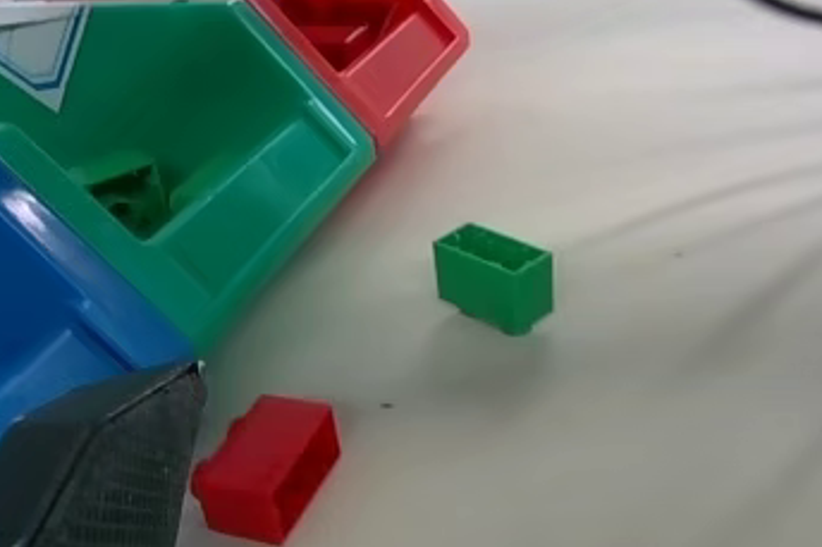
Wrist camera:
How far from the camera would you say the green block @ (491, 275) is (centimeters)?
Close to 26.5 centimeters.

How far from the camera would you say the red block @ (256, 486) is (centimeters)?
Close to 20.3 centimeters.

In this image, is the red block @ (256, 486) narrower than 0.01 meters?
No.

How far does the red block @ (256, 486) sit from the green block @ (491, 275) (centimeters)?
About 9.5 centimeters, straight-line.

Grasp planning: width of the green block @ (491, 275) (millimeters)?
Close to 26 millimeters.

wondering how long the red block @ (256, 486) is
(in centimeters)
Somewhere around 3.6 centimeters.

